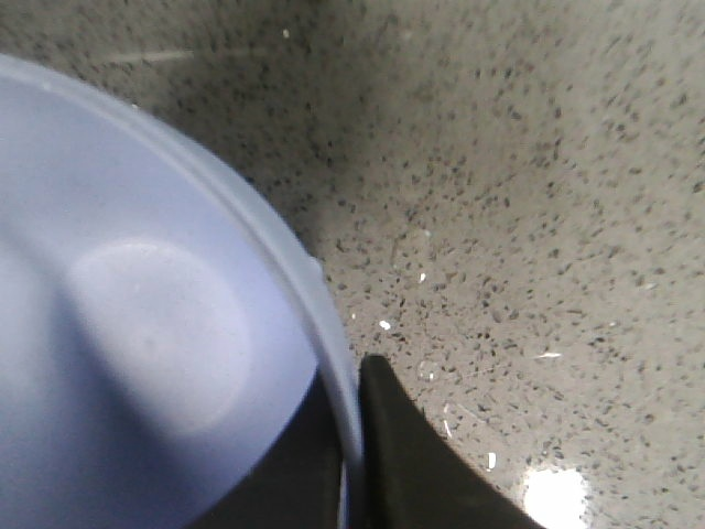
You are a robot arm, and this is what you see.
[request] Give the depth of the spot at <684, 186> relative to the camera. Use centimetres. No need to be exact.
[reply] 18 centimetres
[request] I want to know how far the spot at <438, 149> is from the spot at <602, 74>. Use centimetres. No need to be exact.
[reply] 6 centimetres
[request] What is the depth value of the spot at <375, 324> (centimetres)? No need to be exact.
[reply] 19 centimetres
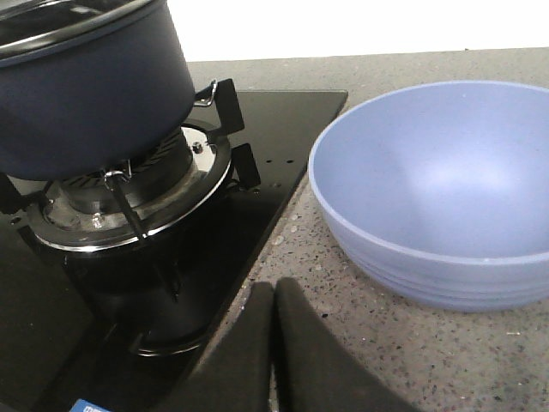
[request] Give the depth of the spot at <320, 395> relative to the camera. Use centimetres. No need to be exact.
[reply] 6 centimetres
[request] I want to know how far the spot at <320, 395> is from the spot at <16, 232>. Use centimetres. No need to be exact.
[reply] 36 centimetres
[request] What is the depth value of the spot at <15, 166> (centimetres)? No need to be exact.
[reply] 28 centimetres
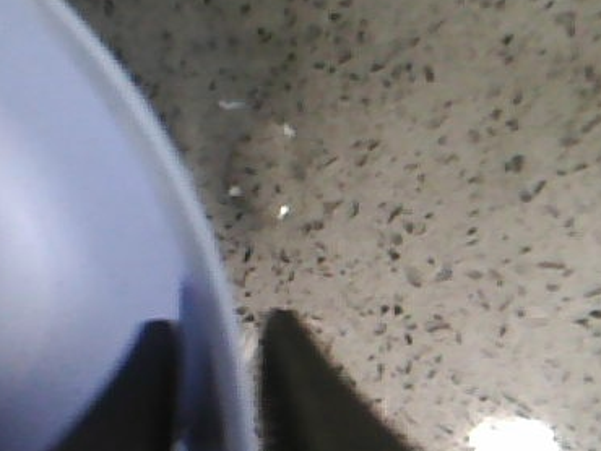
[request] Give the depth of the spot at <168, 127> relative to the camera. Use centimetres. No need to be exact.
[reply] 15 centimetres
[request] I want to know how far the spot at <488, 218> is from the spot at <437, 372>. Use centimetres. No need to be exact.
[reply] 3 centimetres
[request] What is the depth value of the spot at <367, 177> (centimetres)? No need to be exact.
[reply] 15 centimetres
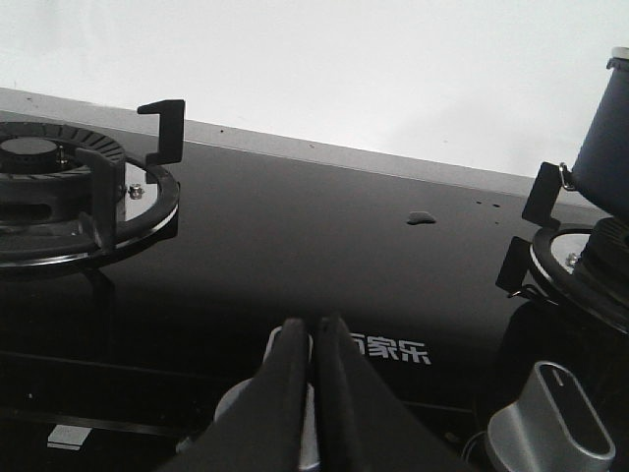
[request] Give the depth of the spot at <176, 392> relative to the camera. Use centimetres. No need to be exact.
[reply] 19 centimetres
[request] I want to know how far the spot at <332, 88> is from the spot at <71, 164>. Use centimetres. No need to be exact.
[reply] 31 centimetres
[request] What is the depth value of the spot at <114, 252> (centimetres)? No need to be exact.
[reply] 28 centimetres
